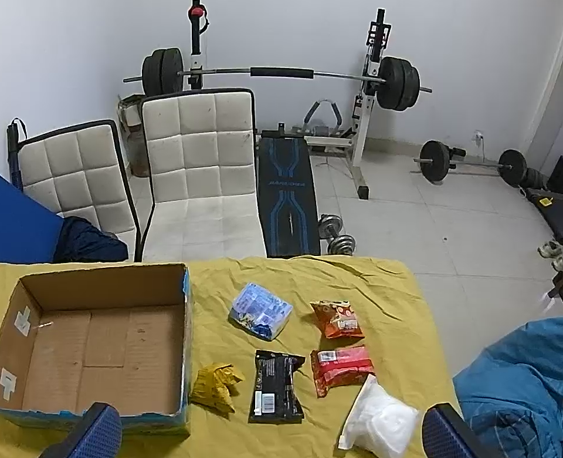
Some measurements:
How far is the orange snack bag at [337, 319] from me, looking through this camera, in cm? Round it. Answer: The camera is separated from the orange snack bag at [337, 319] by 60 cm.
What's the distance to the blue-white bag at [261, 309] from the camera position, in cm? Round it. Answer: In this image, the depth of the blue-white bag at [261, 309] is roughly 63 cm.
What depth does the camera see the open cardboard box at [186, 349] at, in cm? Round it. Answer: The distance from the camera to the open cardboard box at [186, 349] is 48 cm.
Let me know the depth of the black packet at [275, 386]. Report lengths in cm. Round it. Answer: From the lens, the black packet at [275, 386] is about 54 cm away.
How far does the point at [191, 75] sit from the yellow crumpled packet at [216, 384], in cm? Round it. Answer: The distance of the yellow crumpled packet at [216, 384] from the point at [191, 75] is about 184 cm.
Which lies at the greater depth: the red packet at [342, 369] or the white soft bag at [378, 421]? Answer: When the red packet at [342, 369] and the white soft bag at [378, 421] are compared by camera distance, the farther is the red packet.
